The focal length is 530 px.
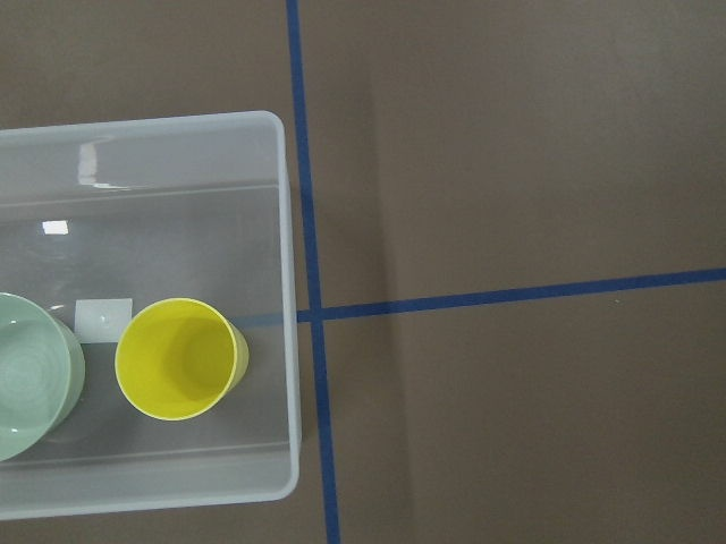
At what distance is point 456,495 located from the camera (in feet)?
1.299

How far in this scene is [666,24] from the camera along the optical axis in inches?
17.95

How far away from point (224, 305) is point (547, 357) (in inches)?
10.11

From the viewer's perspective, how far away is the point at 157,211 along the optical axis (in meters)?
0.427

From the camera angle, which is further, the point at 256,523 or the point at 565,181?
the point at 565,181

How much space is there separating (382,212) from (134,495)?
0.264 m

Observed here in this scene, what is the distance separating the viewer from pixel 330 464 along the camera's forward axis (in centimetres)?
39.9

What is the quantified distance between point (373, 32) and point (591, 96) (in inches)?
7.59

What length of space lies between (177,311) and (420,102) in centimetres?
25.7

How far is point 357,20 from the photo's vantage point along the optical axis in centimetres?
45.4

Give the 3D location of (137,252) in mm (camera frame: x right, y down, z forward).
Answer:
(-180, -18, 422)

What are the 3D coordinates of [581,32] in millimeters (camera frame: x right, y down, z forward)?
(188, -210, 454)

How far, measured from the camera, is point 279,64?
44.7cm

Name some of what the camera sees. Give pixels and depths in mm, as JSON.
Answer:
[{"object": "box", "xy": [284, 226], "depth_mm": 327}, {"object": "bowl", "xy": [27, 373], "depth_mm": 407}, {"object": "cup", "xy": [175, 358], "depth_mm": 395}]

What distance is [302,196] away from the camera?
43.0 centimetres

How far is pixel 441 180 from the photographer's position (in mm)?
433

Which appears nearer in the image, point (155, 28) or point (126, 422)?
point (126, 422)

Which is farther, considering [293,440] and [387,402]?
[387,402]
